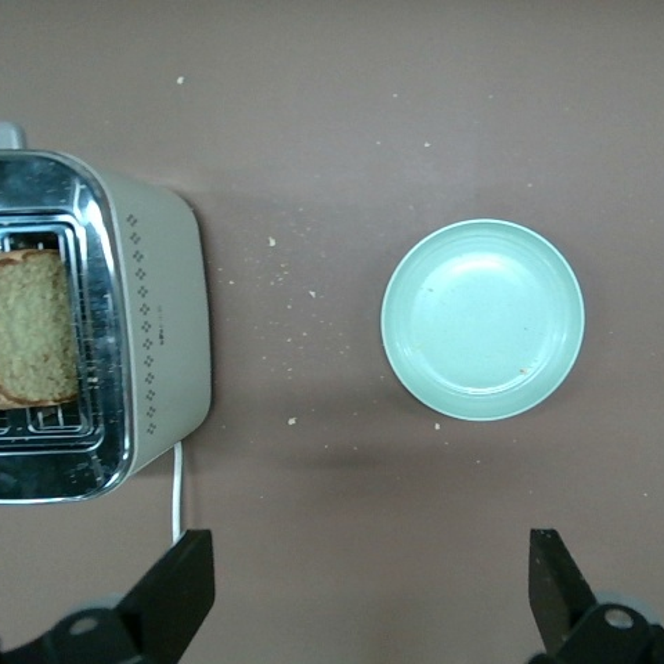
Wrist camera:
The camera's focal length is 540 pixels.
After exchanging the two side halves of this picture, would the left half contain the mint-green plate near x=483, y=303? Yes
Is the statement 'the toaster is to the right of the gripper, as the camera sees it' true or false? False
